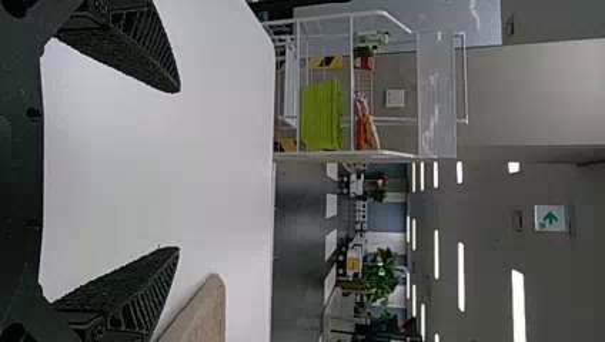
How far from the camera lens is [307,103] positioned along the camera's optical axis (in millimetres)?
1605

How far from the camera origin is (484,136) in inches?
78.42

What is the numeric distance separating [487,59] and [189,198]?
2.283 metres

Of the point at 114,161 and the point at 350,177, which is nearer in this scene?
the point at 114,161

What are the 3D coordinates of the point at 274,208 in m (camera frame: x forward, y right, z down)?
(3.364, -0.304, 0.426)

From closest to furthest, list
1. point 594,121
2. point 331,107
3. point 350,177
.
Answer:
point 331,107 → point 594,121 → point 350,177

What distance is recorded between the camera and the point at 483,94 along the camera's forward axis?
6.625ft

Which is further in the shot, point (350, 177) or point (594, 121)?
point (350, 177)

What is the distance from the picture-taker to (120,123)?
28.1cm

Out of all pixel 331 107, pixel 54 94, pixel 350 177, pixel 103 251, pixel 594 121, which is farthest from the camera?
pixel 350 177

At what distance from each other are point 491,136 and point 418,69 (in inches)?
29.05

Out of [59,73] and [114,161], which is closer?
[59,73]

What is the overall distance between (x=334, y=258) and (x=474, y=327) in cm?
347.0

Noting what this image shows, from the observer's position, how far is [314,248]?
212.85 inches

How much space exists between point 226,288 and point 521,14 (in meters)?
4.554

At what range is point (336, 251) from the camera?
8.178 meters

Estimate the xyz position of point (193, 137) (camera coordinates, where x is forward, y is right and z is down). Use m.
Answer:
(0.394, -0.140, -0.041)

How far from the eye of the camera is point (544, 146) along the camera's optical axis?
1950mm

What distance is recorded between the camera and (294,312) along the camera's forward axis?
4.111m

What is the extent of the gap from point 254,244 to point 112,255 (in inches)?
13.08

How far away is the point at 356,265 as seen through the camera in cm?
845.2

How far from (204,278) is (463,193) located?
20.519 ft

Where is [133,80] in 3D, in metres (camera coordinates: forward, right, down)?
(0.296, -0.164, -0.086)
